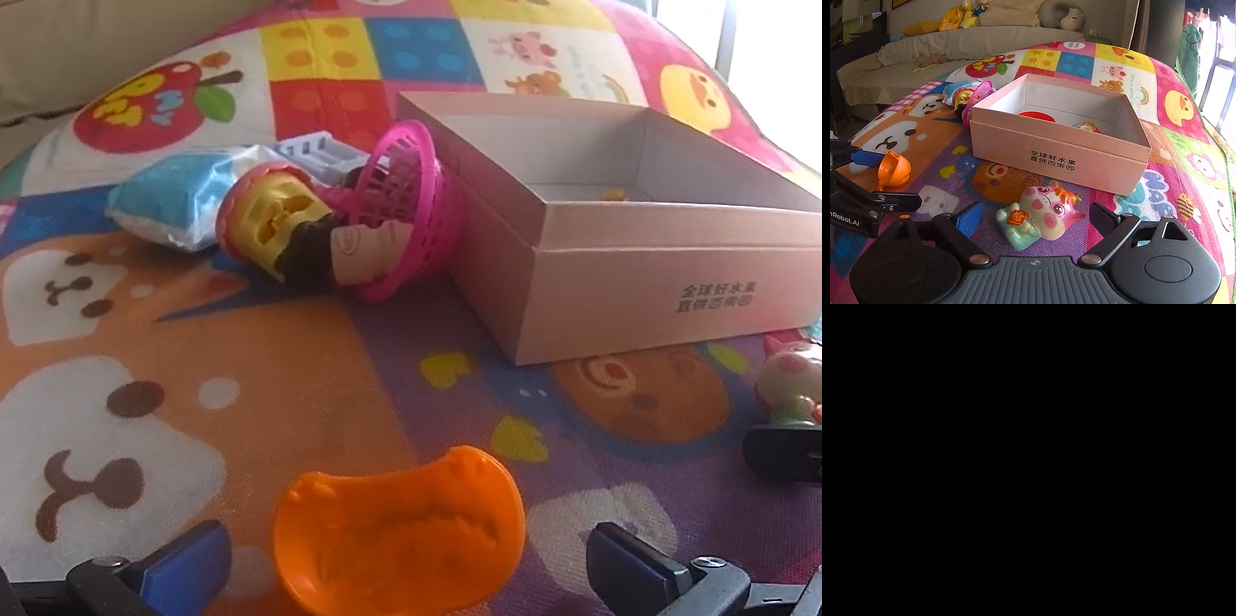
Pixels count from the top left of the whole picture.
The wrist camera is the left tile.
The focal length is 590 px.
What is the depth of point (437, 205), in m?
0.23
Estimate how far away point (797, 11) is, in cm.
180.3
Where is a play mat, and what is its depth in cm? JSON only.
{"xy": [168, 370], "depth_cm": 22.4}
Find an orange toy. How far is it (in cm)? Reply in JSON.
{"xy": [400, 549], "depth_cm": 13.4}
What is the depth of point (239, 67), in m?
0.44
